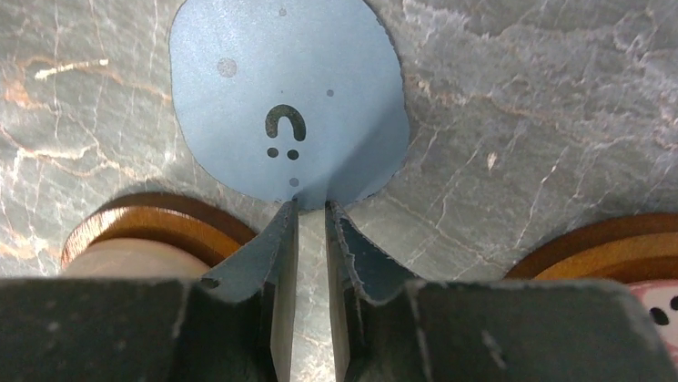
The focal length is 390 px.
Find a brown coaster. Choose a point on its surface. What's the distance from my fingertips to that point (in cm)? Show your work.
Where the fingertips would meet: at (311, 209), depth ≈ 15.0 cm
Brown coaster: at (168, 218), depth ≈ 15.5 cm
Forward = object depth - fingertip depth = 15.5 - 15.0 = 0.5 cm
Right of the fingertips ≈ -5.6 cm
Down from the fingertips ≈ 0.4 cm
Straight-line distance = √(forward² + right² + down²) = √(0.5² + (-5.6)² + 0.4²) = 5.6 cm
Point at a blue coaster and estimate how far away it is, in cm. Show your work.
Pixel: (289, 85)
Edges: (174, 103), (400, 70)
Apparent size = √((400 - 174)² + (103 - 70)²) = 228 px
Actual size ≈ 8.1 cm
Depth = focal length · actual size / apparent size = 390 · 8.1 / 228 = 13.9 cm
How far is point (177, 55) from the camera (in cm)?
13.6
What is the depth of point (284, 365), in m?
0.091
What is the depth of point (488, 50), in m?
0.119
